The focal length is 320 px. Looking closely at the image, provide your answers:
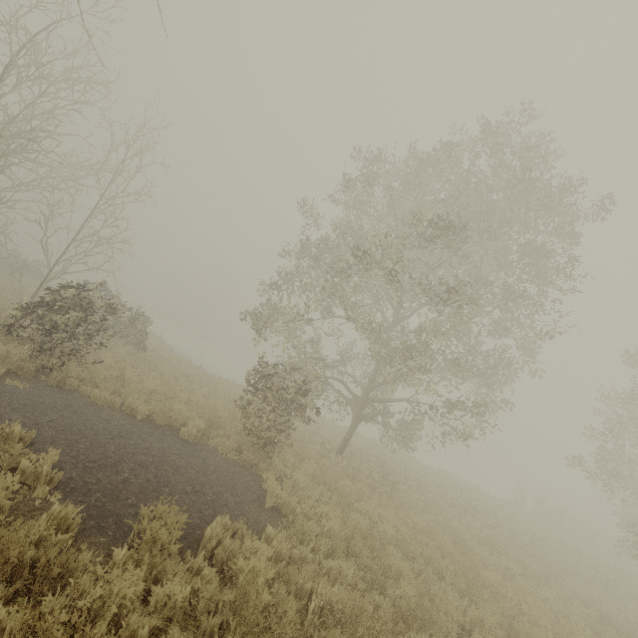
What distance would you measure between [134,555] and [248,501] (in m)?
3.64

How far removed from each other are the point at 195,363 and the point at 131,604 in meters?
23.4

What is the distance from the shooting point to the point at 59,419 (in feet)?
23.6

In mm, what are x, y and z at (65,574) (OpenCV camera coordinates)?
(-2973, 2996, 3738)

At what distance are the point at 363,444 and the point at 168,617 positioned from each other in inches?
668

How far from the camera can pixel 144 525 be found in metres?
4.25

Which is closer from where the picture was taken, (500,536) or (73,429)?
(73,429)

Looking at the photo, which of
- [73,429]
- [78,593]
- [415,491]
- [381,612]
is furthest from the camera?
[415,491]

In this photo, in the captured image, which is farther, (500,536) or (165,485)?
(500,536)

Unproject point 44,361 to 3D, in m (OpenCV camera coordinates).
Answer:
(-7.82, 1.21, 9.09)

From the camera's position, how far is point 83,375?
31.6 ft

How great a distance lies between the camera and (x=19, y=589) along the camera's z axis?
3350mm

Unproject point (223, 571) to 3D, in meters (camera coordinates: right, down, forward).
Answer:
(-1.47, 3.89, 4.91)

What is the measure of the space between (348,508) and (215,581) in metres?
5.43

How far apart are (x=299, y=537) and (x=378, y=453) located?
14.2 m

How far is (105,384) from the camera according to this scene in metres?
9.70

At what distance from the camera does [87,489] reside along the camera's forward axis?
534 cm

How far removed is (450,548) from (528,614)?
192 centimetres

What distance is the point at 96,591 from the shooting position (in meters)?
3.30

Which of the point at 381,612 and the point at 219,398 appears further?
the point at 219,398

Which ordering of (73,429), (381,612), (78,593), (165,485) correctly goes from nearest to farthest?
(78,593) < (381,612) < (165,485) < (73,429)

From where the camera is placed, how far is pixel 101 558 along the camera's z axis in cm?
414
